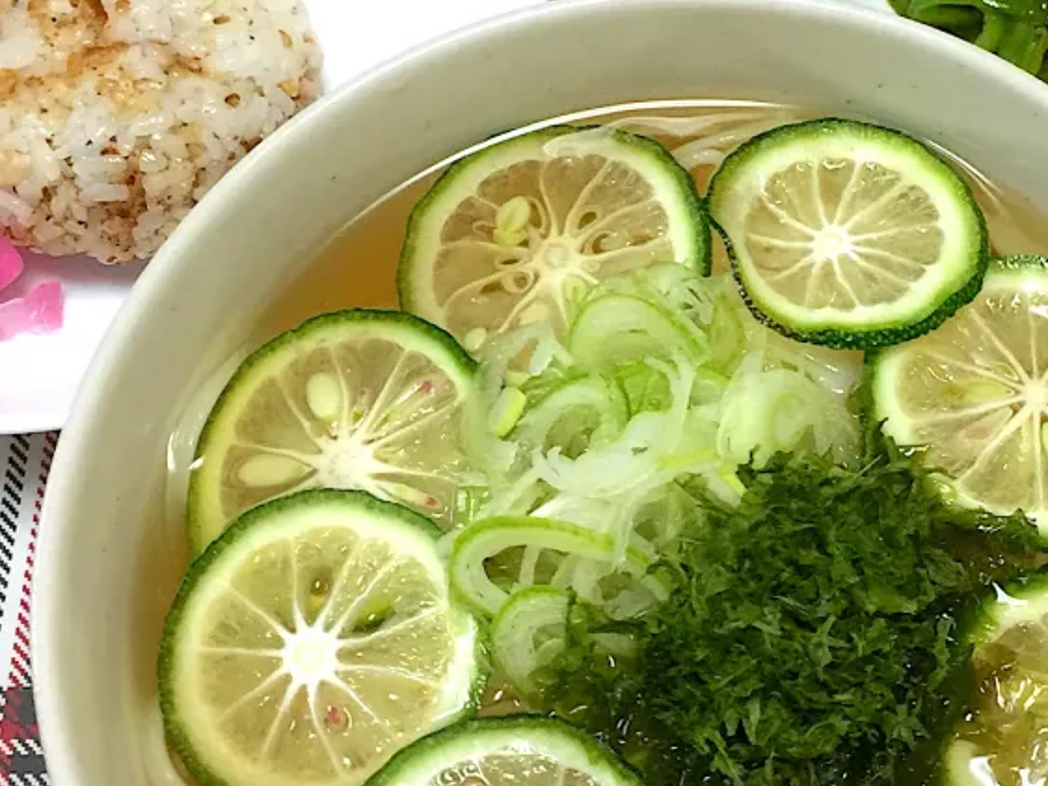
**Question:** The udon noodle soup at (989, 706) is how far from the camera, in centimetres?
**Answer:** 31.5 centimetres

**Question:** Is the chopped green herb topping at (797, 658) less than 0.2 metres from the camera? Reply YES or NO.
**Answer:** NO

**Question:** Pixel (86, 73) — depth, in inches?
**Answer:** 14.7 inches

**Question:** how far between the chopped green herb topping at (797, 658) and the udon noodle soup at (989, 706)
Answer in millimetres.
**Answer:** 31 millimetres

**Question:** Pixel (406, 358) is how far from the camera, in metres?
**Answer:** 0.328 metres

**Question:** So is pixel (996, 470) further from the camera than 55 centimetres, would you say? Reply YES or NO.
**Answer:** NO

